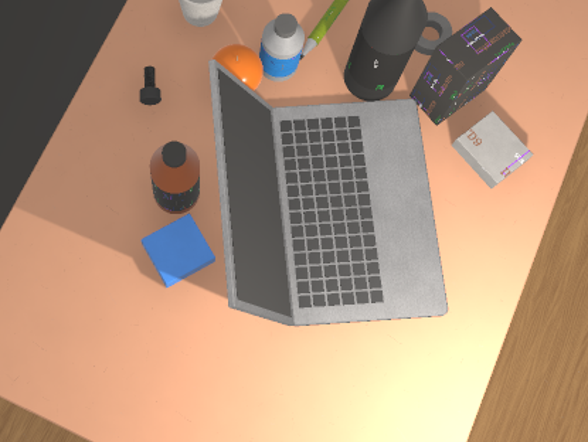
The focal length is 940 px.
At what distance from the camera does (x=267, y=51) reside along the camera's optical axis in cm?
126.4

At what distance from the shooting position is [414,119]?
4.358ft

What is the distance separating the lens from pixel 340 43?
1363 mm

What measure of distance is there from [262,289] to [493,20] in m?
0.452

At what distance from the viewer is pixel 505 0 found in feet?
4.618

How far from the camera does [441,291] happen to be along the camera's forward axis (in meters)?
1.266

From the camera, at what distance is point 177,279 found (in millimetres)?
1229

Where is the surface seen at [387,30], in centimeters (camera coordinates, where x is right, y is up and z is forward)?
(11.3, 23.2, 115.3)

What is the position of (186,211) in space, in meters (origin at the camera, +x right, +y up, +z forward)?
(-0.146, 0.012, 1.269)

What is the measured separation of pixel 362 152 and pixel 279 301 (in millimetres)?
250

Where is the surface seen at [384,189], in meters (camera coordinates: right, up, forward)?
(0.122, 0.044, 1.296)

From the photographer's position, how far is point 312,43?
4.401 feet

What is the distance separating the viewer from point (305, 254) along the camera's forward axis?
125.9 centimetres

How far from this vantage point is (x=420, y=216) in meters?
1.291
